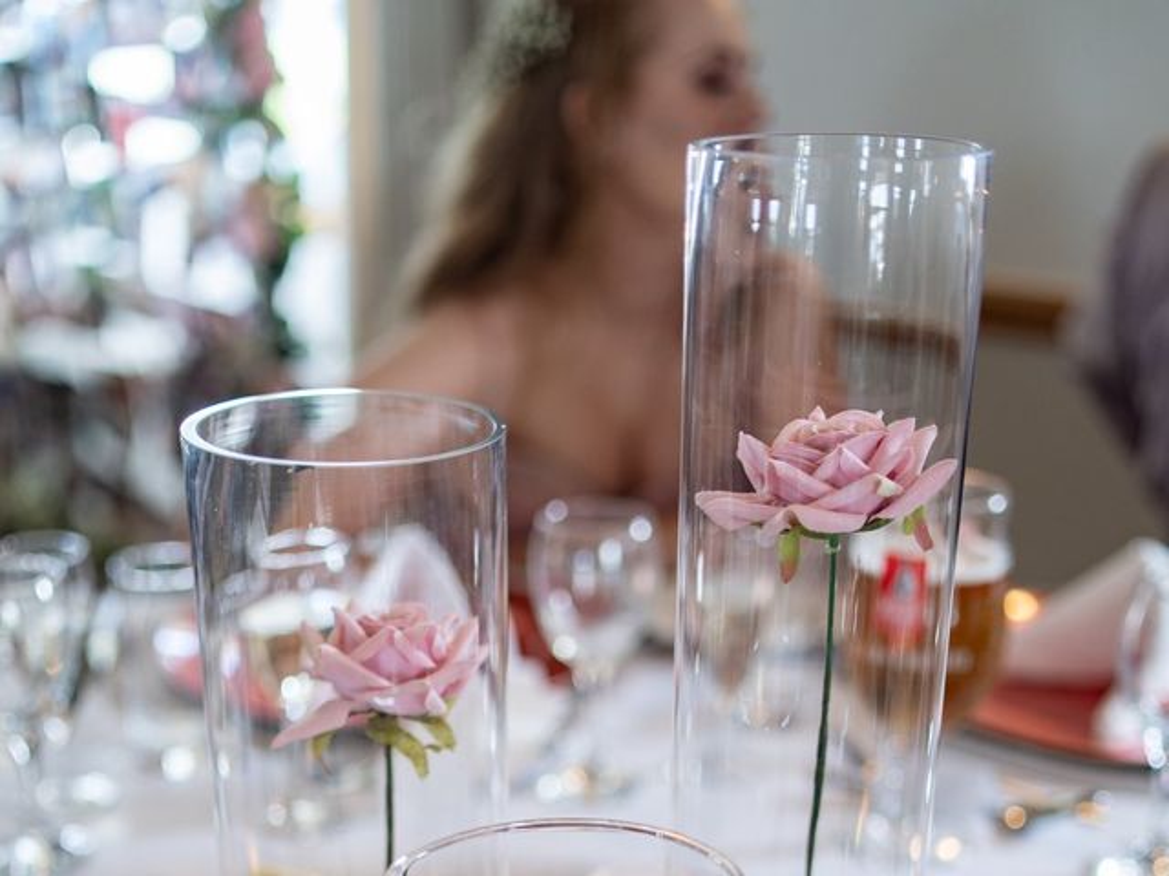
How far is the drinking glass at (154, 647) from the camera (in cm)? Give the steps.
Edge pixels: (158, 541), (164, 777)
Physical span: about 16.6 cm
Span in pixels = sqrt((164 - 158)^2 + (777 - 541)^2) = 236 px
Focal length: about 1480 px
Distance = focal length * physical span / span in pixels = 1480 * 16.6 / 236 = 104.1 cm
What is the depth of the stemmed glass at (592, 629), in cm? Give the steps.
Edge pixels: (594, 497), (590, 798)
Physical span: about 20.9 cm
Span in pixels = sqrt((594 - 590)^2 + (798 - 497)^2) = 301 px
Distance = focal length * physical span / span in pixels = 1480 * 20.9 / 301 = 102.8 cm
